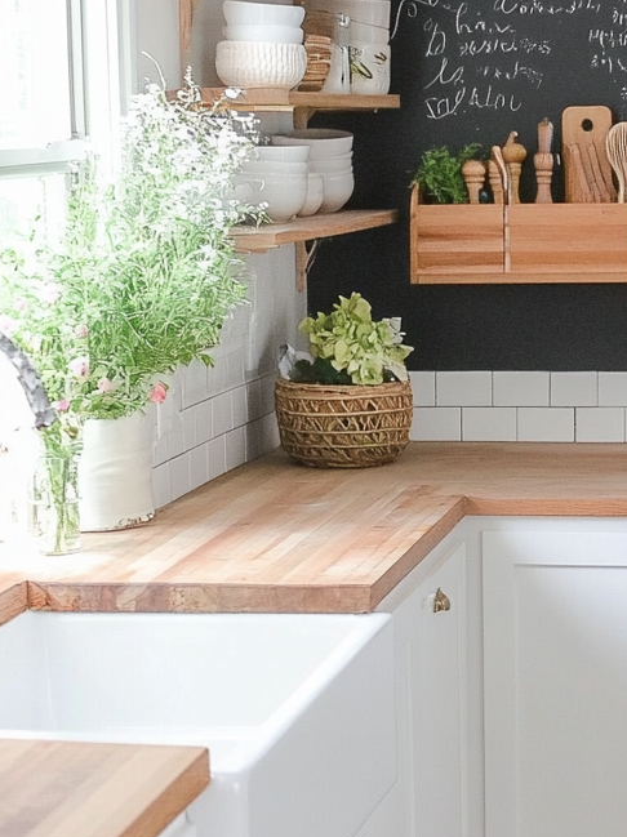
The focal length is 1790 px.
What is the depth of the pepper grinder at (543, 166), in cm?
383.8
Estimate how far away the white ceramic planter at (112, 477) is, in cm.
297.7
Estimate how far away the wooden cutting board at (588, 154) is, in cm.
387.5
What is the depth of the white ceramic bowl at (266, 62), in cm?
329.1
